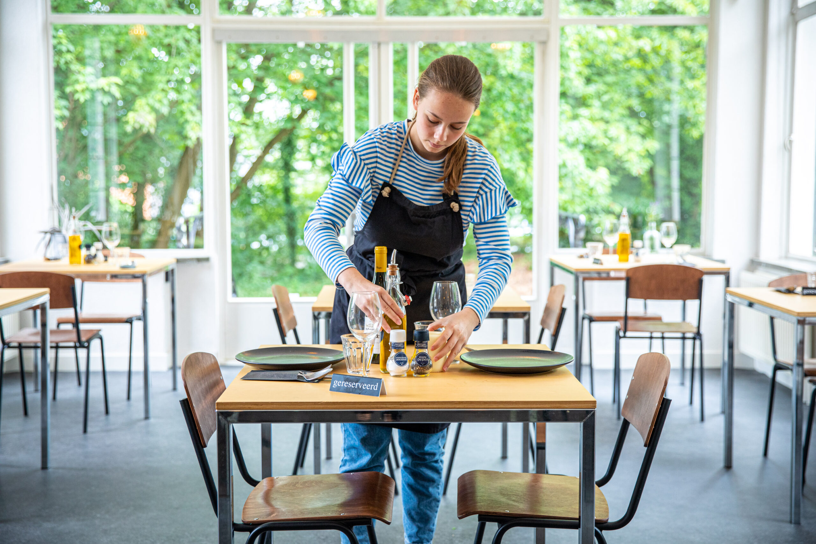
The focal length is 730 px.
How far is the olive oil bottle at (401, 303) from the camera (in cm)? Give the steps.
Edges: (396, 264), (387, 372)
Physical size: about 25.1 cm
Apparent size = sqrt((396 - 387)^2 + (372 - 264)^2) = 108 px
Depth = focal length * physical size / apparent size = 730 * 25.1 / 108 = 169.7 cm
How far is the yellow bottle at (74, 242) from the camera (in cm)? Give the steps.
Edges: (71, 215), (78, 264)
Physical size: about 27.4 cm
Apparent size = sqrt((78 - 71)^2 + (264 - 215)^2) = 49 px
Depth = focal length * physical size / apparent size = 730 * 27.4 / 49 = 408.2 cm
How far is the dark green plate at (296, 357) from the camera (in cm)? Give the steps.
Edges: (235, 357), (343, 357)
Physical size: about 25.9 cm
Apparent size = 343 - 235 = 108 px
Depth = focal length * physical size / apparent size = 730 * 25.9 / 108 = 175.1 cm
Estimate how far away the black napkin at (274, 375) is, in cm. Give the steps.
Edges: (244, 375), (297, 375)
Physical size: about 11.6 cm
Apparent size = 297 - 244 = 53 px
Depth = focal length * physical size / apparent size = 730 * 11.6 / 53 = 159.8 cm
